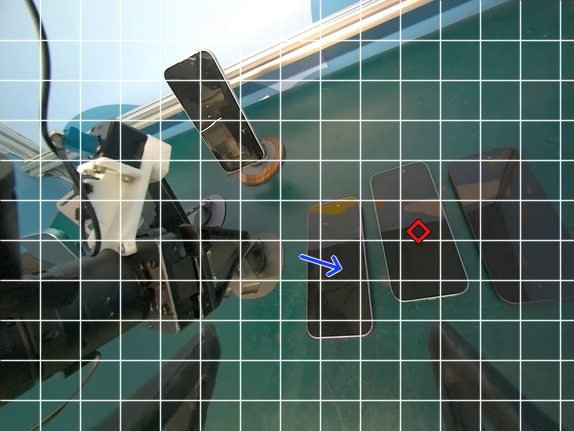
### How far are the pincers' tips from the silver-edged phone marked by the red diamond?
20.0 centimeters

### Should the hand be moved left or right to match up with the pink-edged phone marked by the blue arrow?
right

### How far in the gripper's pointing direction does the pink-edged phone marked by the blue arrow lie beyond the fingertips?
14.9 centimeters

